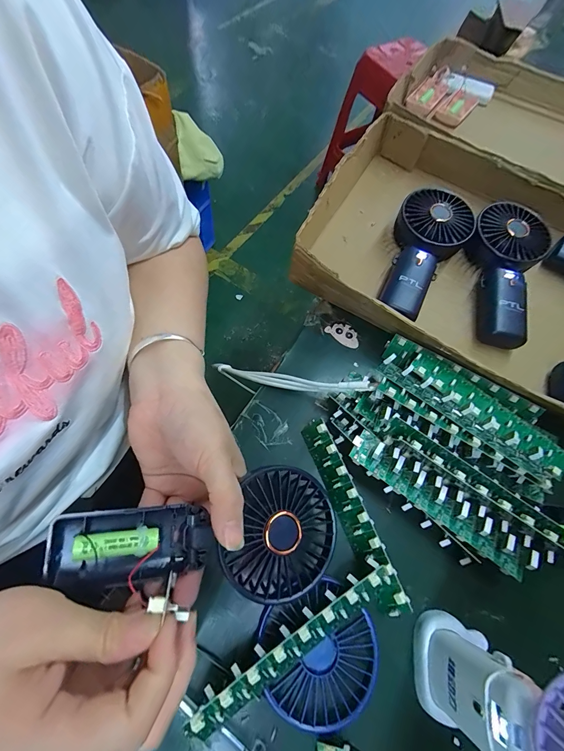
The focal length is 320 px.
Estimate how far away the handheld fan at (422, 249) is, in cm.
37.2
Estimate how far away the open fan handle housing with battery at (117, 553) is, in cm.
21.0
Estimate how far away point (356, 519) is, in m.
0.255
